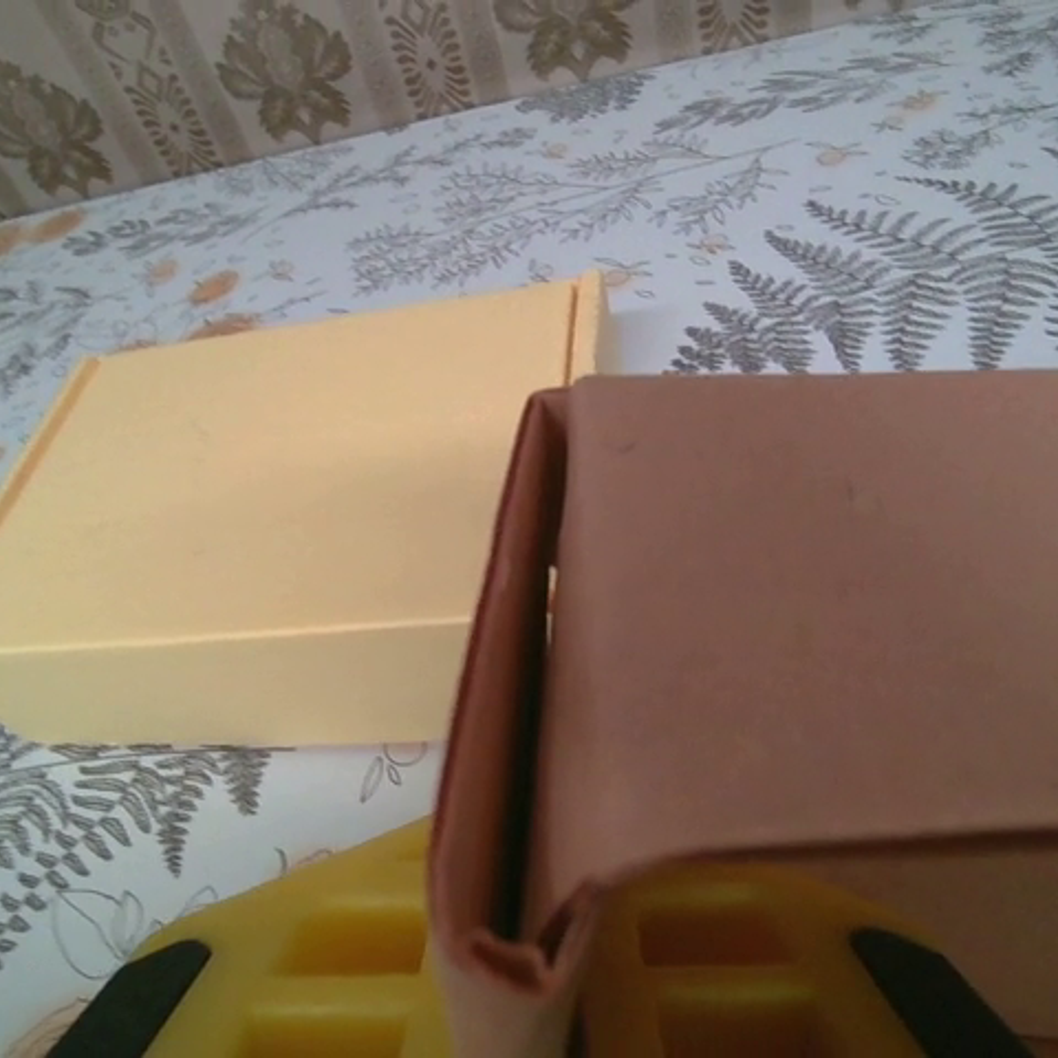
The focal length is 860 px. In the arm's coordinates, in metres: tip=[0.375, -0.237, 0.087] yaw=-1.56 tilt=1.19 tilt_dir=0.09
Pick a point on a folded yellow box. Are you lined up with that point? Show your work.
Folded yellow box: at (239, 530)
Spot straight below the gripper: (617, 1006)
Gap right in the image ≈ -0.067 m
Gap up in the image ≈ 0.087 m
Image right, in the arm's axes = (cos(yaw), sin(yaw)) = (cos(-1.56), sin(-1.56)) = (0.011, -1.000)
Image up, in the arm's axes = (-sin(yaw), cos(yaw)) = (1.000, 0.011)
Move = gap right × image right + gap up × image up = -0.067 × (0.011, -1.000) + 0.087 × (1.000, 0.011) = (0.086, 0.068) m
New position = tip + move = (0.375, -0.237) + (0.086, 0.068) = (0.461, -0.169) m
Distance to move = √(0.086² + 0.068²) = 0.110 m
Lined up (within 0.02 m)? 0.110 ≥ 0.02, so no
